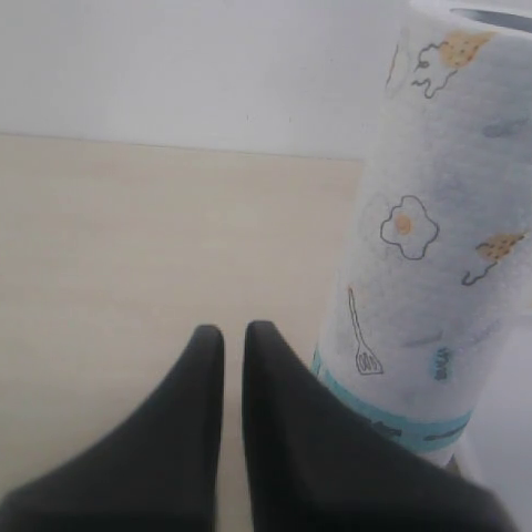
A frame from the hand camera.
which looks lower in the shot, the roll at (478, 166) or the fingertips The fingertips
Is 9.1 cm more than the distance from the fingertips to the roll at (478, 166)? No
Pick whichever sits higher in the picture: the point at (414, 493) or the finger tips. The finger tips
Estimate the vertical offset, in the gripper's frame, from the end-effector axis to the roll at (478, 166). Up: 3.0 cm
